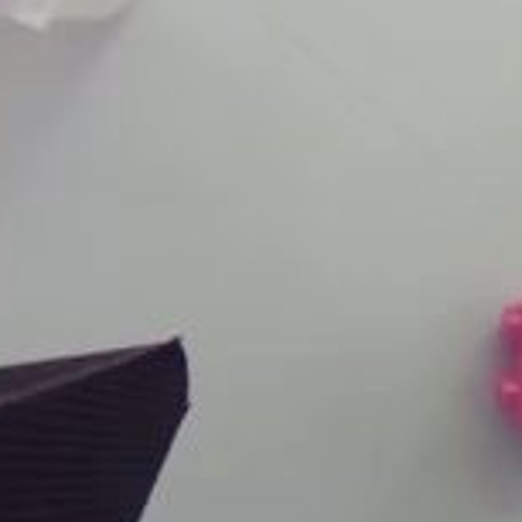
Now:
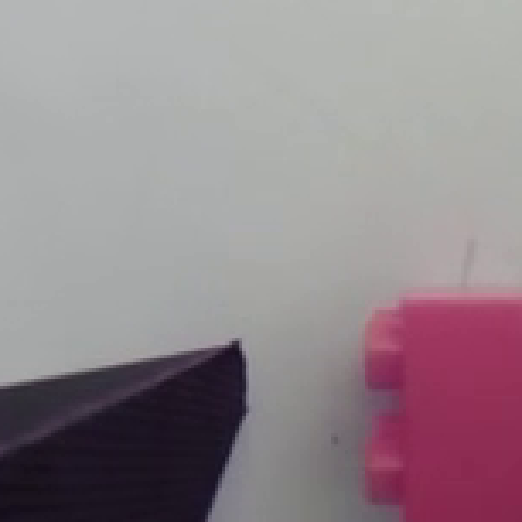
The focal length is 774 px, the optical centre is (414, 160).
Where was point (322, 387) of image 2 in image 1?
[467, 355]
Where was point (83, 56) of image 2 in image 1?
[325, 140]
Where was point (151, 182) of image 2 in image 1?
[368, 223]
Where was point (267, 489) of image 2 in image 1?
[425, 420]
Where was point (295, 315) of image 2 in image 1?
[454, 310]
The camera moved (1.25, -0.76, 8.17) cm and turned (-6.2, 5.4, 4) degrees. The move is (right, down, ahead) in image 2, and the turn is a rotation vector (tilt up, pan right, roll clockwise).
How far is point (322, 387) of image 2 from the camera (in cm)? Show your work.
Same point in image 1: (467, 355)
Lens distortion: too large to triangulate
Estimated depth: about 12.1 cm
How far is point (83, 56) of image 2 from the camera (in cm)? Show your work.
Same point in image 1: (325, 140)
Lens distortion: too large to triangulate
Estimated depth: about 12.7 cm
